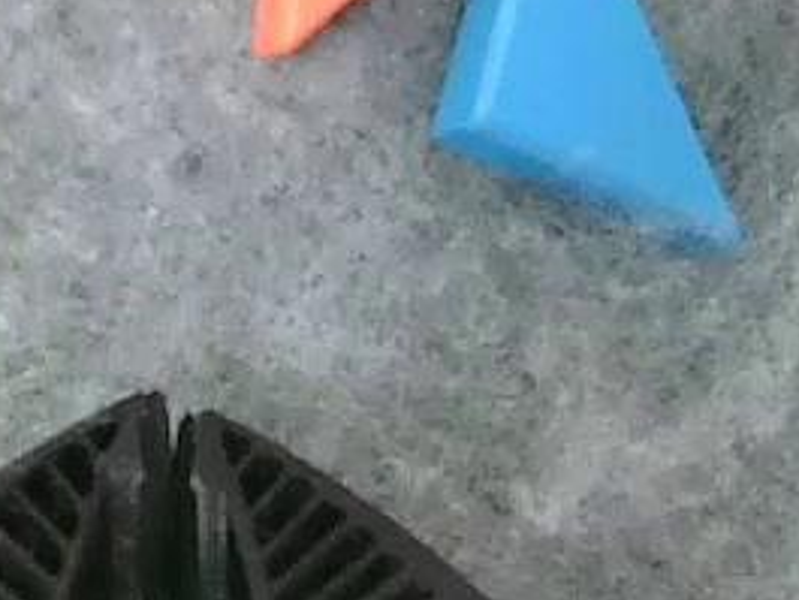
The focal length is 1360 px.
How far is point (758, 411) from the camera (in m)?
0.147
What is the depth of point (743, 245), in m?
0.147
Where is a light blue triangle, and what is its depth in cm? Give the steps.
Location: (580, 58)
Edge pixels: (433, 129), (652, 34)
Apparent size = √((652 − 433)² + (129 − 34)²) = 239 px
Physical size ≈ 2.4 cm
Distance from the camera = focal length × physical size / apparent size = 1360 × 2.4 / 239 = 13.7 cm
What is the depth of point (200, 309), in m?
0.132
